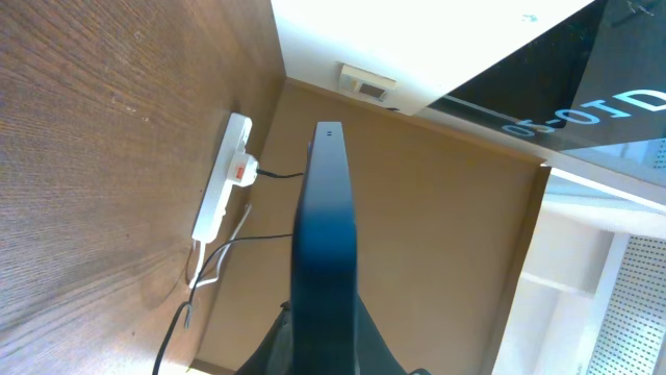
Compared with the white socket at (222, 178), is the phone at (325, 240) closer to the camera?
yes
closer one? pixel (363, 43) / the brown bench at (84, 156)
Looks like the brown bench at (84, 156).
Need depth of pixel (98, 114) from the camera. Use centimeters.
Pixel (98, 114) sits about 22.3 centimetres away.
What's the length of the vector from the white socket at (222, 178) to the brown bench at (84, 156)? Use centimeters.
About 28.9 centimetres, straight-line.
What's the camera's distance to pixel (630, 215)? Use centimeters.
Depth: 153.0 centimetres.
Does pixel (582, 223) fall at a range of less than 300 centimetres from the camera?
yes
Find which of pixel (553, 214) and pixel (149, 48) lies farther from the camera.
I think pixel (553, 214).
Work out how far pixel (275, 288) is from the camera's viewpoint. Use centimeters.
Pixel (275, 288) sits about 90.9 centimetres away.
